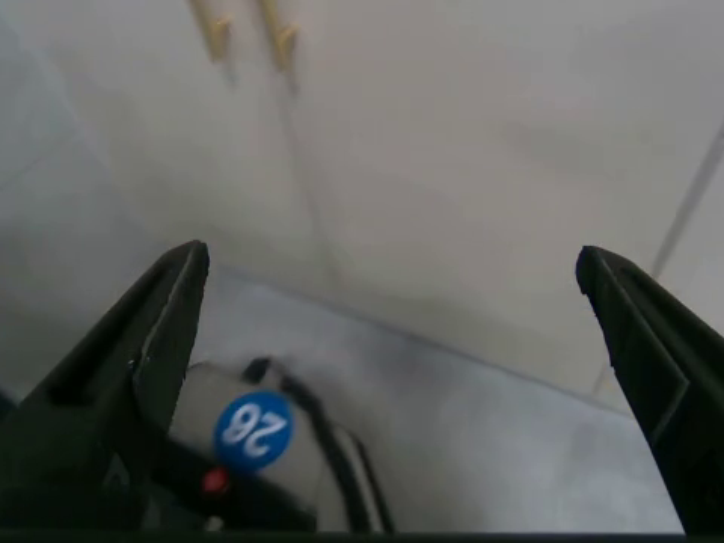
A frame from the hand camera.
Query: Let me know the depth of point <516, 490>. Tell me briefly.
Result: About 27.3 inches.
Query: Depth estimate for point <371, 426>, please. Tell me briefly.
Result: I'd estimate 31.2 inches.
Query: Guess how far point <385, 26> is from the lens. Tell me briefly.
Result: Close to 15.1 inches.
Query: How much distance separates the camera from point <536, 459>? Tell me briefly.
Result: 27.9 inches, roughly.
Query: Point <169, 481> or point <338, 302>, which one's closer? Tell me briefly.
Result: Point <169, 481> is nearer the lens.
